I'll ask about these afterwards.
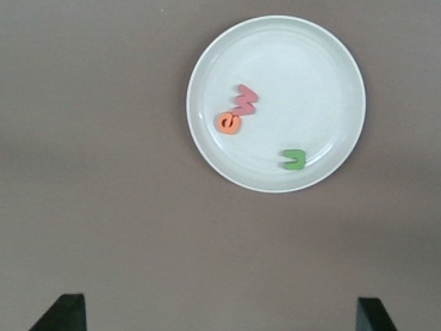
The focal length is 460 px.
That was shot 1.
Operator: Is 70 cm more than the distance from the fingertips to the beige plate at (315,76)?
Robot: Yes
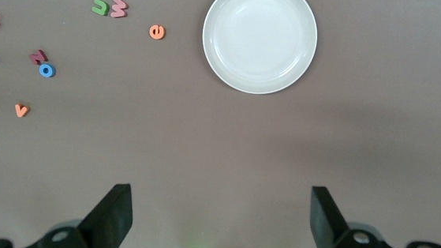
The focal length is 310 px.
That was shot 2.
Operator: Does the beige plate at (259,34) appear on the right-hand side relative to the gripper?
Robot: Yes
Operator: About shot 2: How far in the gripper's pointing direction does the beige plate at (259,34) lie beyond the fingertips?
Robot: 39.6 cm
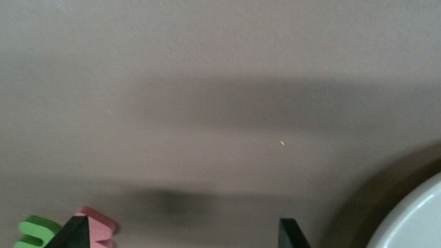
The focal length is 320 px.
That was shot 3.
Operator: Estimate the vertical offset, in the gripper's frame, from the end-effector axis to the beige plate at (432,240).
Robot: Down by 2.6 cm
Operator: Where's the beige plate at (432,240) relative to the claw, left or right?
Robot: Right
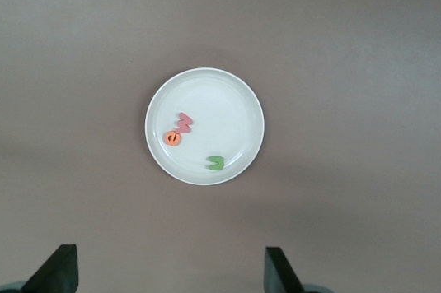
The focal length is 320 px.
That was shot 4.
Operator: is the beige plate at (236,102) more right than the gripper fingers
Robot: Yes
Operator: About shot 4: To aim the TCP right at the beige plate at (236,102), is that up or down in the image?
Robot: Up
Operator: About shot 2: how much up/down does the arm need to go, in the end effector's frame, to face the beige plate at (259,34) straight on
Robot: Up by 9.8 cm
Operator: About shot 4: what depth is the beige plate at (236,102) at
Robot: 53.6 cm
